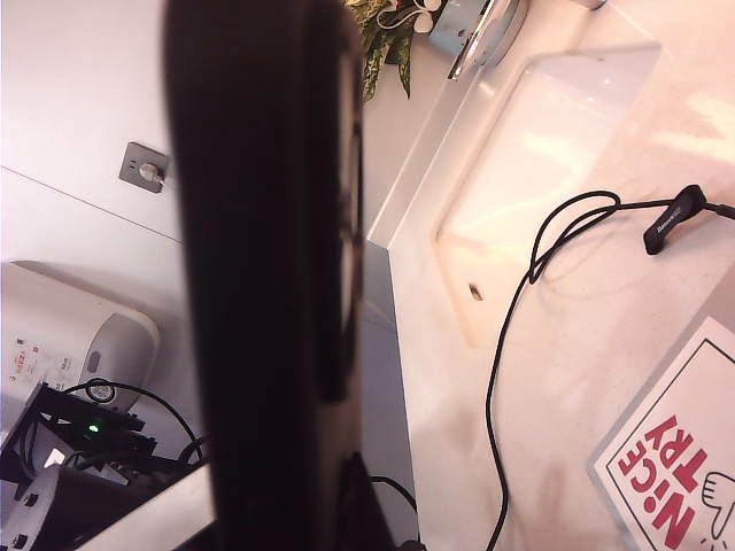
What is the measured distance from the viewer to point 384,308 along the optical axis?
1283 mm

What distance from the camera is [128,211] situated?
3.747ft

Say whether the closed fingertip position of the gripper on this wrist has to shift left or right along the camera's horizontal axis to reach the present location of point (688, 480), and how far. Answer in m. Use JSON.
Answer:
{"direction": "right", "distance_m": 0.133}

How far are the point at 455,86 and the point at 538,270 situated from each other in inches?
29.05

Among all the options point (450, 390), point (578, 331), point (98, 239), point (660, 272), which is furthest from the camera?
point (98, 239)

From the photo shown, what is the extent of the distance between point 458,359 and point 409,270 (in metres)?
0.40

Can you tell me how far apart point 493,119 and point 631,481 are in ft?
2.32

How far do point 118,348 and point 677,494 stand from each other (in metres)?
1.15

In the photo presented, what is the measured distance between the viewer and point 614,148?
16.33 inches

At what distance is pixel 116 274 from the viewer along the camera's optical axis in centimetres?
119.3

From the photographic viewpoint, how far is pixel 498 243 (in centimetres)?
64.2

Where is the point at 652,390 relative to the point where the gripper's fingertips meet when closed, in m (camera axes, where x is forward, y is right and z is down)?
(0.148, 0.138, 0.017)

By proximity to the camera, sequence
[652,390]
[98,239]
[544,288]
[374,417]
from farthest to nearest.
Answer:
[374,417], [98,239], [544,288], [652,390]

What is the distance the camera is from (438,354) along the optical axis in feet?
1.98

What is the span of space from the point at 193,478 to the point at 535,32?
2.652ft

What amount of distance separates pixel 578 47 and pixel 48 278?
1.14 metres

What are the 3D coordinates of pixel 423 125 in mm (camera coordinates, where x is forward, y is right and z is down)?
(1110, 104, -315)

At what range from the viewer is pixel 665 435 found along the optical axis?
22.5cm

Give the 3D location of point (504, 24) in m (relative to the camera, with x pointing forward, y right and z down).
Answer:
(0.872, 0.217, -0.414)

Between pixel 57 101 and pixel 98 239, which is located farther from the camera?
pixel 98 239

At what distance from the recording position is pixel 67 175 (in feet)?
3.66

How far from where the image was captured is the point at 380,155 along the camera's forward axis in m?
1.14

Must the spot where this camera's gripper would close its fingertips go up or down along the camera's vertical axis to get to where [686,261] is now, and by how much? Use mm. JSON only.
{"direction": "up", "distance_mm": 44}

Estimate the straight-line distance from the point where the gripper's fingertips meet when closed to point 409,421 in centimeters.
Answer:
52.5

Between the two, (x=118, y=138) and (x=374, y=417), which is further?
(x=374, y=417)

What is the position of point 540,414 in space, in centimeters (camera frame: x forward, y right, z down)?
(35.8, 11.4, 9.7)

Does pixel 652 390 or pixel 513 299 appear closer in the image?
pixel 652 390
